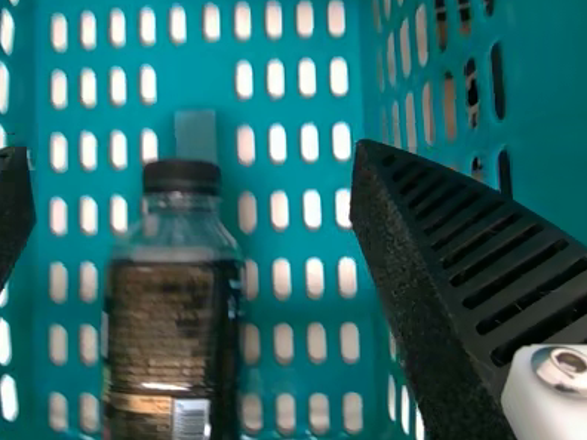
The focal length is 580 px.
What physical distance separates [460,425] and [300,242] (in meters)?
0.243

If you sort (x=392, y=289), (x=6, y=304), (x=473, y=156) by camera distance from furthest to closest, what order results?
(x=6, y=304) > (x=473, y=156) > (x=392, y=289)

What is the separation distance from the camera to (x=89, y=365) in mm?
329

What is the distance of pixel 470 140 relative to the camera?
0.212 m

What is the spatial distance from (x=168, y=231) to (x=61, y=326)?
110mm

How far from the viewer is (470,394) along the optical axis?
3.26 inches

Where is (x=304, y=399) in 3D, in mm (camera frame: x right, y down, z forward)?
(5, 98, 332)

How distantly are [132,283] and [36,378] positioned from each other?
12.0 centimetres

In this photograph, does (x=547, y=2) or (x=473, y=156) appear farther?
(x=473, y=156)

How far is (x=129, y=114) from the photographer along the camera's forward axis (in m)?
0.325

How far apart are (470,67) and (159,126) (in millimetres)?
181

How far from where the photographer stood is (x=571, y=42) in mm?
150

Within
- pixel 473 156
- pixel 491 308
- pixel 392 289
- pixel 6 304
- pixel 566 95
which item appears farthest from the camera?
pixel 6 304

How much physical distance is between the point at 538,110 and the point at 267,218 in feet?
0.603

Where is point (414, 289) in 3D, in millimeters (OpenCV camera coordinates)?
(20, 11, 102)

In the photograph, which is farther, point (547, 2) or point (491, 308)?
point (547, 2)

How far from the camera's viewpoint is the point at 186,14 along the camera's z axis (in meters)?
0.324

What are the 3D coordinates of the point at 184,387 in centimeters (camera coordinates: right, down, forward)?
(-4.8, 7.3, 25.7)

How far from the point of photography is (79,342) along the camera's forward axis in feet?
1.077

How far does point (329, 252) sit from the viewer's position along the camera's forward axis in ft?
1.083

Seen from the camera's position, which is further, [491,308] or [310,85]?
[310,85]

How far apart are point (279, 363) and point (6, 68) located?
0.731 feet

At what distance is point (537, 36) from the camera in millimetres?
165
